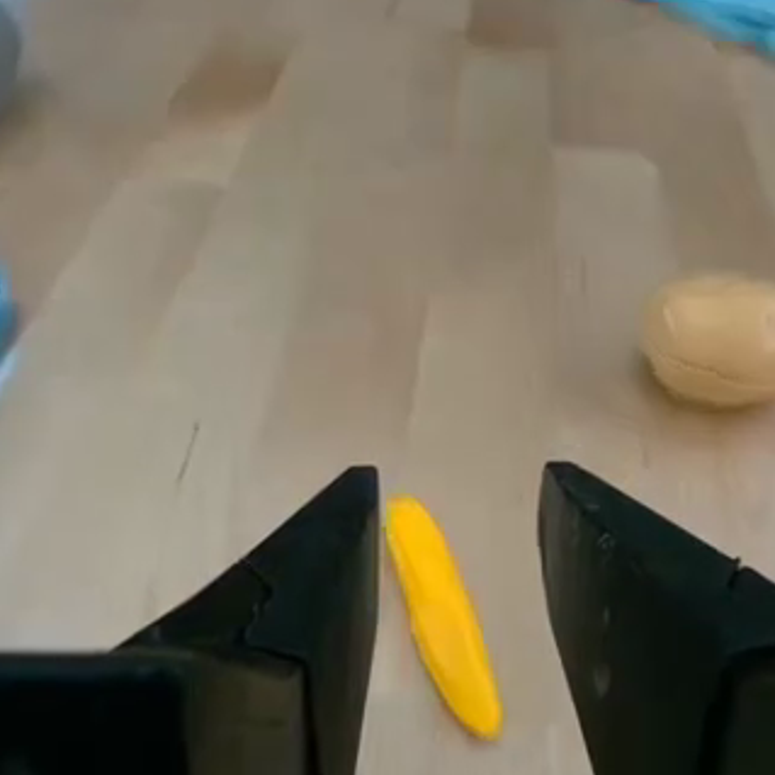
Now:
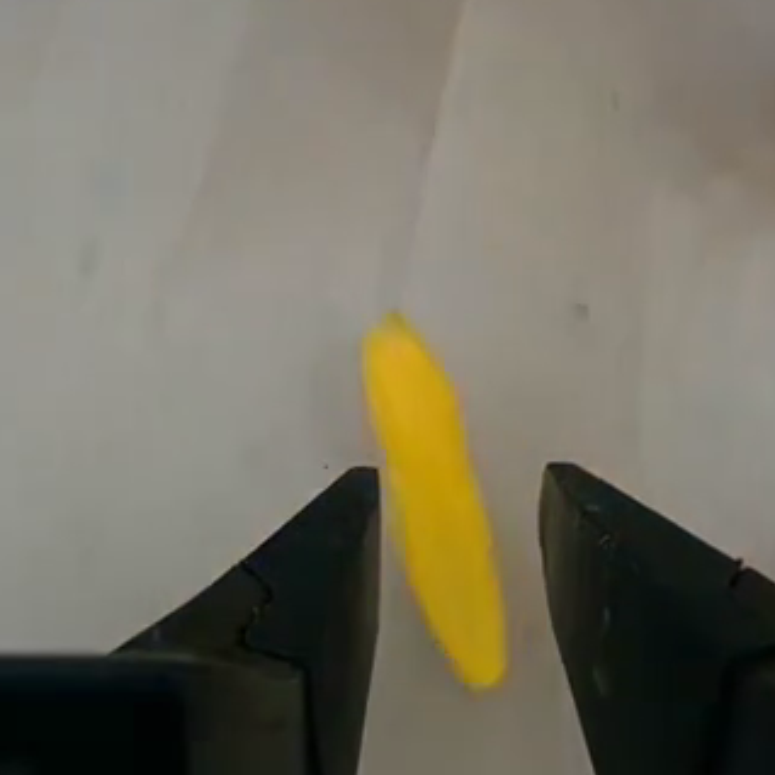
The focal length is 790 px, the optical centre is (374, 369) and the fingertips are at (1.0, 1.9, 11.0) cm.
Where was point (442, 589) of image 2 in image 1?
[445, 666]
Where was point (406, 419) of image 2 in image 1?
[414, 552]
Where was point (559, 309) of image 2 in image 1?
[506, 497]
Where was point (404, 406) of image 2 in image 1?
[412, 543]
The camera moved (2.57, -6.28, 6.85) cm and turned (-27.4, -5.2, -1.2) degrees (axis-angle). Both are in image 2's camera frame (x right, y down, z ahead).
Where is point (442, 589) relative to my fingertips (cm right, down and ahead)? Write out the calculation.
Match in image 1: (445, 666)
Lens distortion: small
Corrected for the turn = (445, 666) rotated by (27.4, 5.2, 1.2) degrees = (511, 278)
Shift in y = 278 - 589 = -311 px
Pixels from centre = 278 - 369 = -91 px
Depth = (focal length * move down - pixels from centre * move ahead) / shift = (790 * (-6.28) - (-91) * 6.85) / (-311) = (-4961.2 - (-623.35)) / (-311) = -4337.85 / (-311) = 13.9 cm
Right of the camera = (x - centre x) * depth / focal length = (442 - 374) * 13.9 / 790 = 1.2 cm
Down from the camera = (y - centre y) * depth / focal length = (589 - 369) * 13.9 / 790 = 3.9 cm
From the fingertips = (right, down, depth) - fingertips = (1.2, 3.9, 13.9) - (1.0, 1.9, 11.0) = (0.2, 2.0, 2.9) cm
Between the fingers? no
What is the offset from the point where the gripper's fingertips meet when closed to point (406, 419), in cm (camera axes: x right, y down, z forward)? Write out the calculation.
Match in image 1: (414, 552)
Lens distortion: small
Corrected for the turn = (414, 552) rotated by (27.4, 5.2, 1.2) degrees = (488, 168)
Shift in y = 168 - 419 = -251 px
Pixels from centre = 168 - 369 = -201 px
Depth = (focal length * move down - pixels from centre * move ahead) / shift = (790 * (-6.28) - (-201) * 6.85) / (-251) = (-4961.2 - (-1376.85)) / (-251) = -3584.35 / (-251) = 14.3 cm
Right of the camera = (x - centre x) * depth / focal length = (406 - 374) * 14.3 / 790 = 0.6 cm
Down from the camera = (y - centre y) * depth / focal length = (419 - 369) * 14.3 / 790 = 0.9 cm
From the fingertips = (right, down, depth) - fingertips = (0.6, 0.9, 14.3) - (1.0, 1.9, 11.0) = (-0.4, -1.0, 3.3) cm
Between the fingers? no
